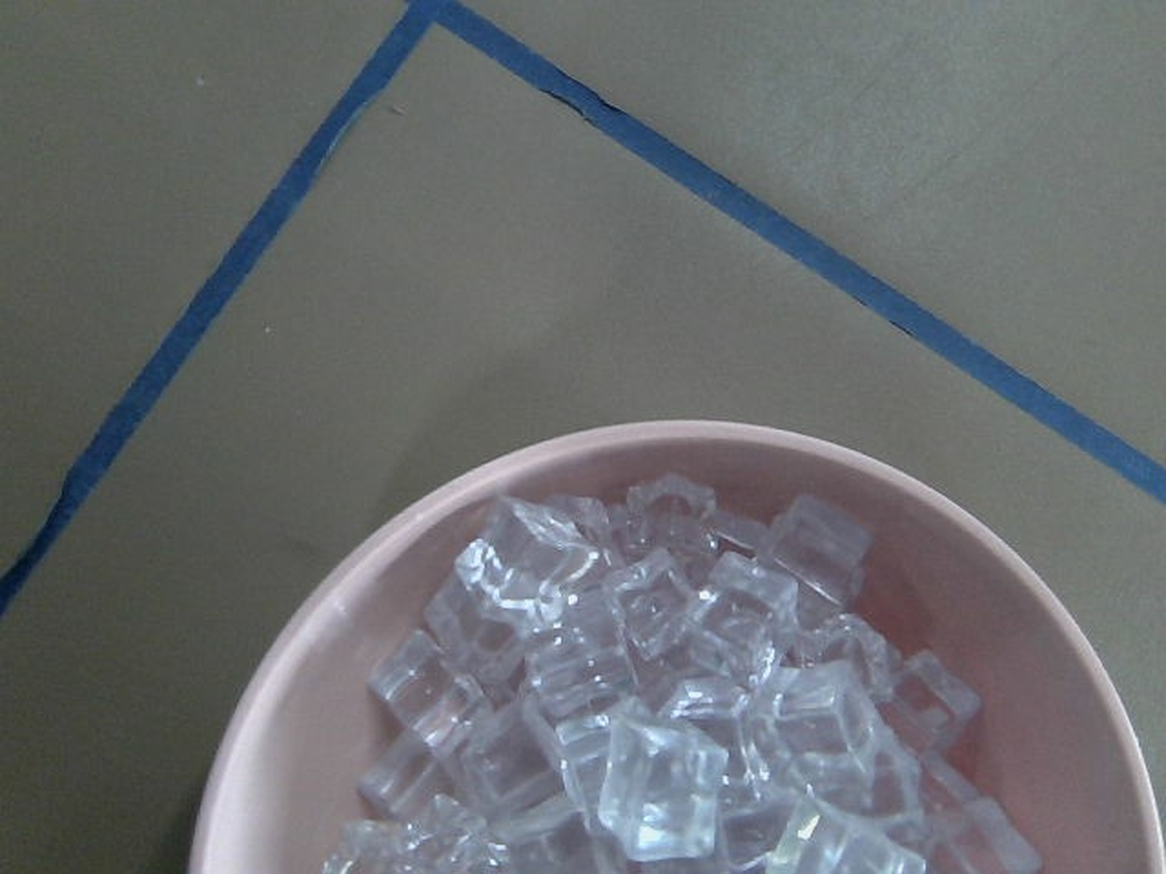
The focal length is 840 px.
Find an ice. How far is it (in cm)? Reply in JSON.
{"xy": [434, 700], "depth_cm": 22.6}
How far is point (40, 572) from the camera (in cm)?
26.8
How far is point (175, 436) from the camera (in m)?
0.272
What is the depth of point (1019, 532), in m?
0.281
